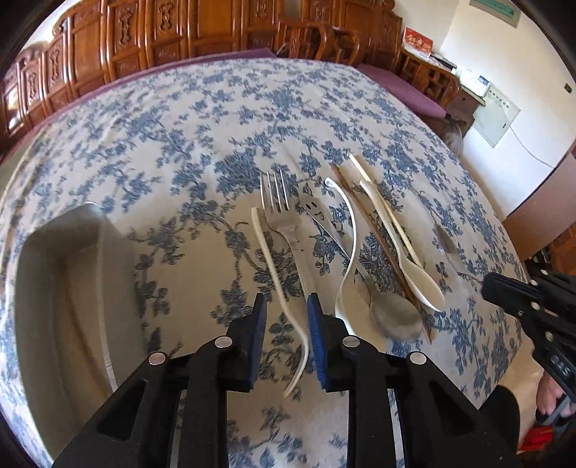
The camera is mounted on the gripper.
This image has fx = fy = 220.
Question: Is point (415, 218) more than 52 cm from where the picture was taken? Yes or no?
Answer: No

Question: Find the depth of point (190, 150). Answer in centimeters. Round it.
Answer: 23 cm

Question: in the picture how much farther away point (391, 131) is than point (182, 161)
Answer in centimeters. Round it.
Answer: 10 cm

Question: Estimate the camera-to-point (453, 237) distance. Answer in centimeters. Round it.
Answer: 22 cm

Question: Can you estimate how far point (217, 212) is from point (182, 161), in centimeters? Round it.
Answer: 9 cm

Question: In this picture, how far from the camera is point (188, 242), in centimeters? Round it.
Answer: 17 cm

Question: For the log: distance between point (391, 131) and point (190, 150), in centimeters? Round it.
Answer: 32 cm

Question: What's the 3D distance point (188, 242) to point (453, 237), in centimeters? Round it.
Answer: 30 cm

